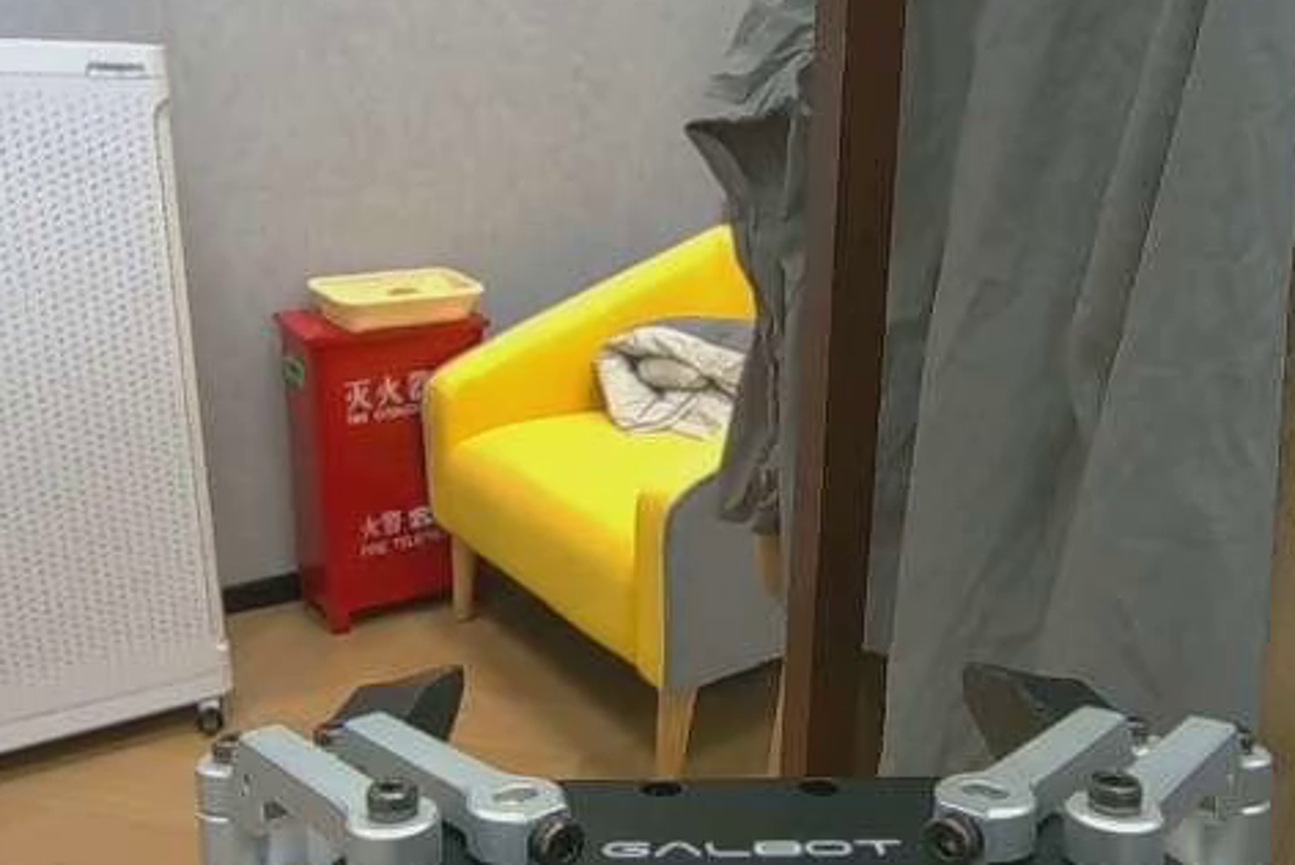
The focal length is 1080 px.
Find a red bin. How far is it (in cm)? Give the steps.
Pixel: (371, 547)
Opposite edges: (372, 606), (381, 329)
Size in pixels = √((381 - 372)² + (606 - 329)²) = 277 px
Real size ≈ 52.5 cm
Distance from the camera = focal length × real size / size in pixels = 1080 × 52.5 / 277 = 204.7 cm
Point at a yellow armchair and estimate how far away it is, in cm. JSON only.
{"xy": [591, 512], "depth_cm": 160.6}
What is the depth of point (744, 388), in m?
0.867
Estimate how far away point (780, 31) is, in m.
0.724
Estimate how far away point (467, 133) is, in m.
2.118
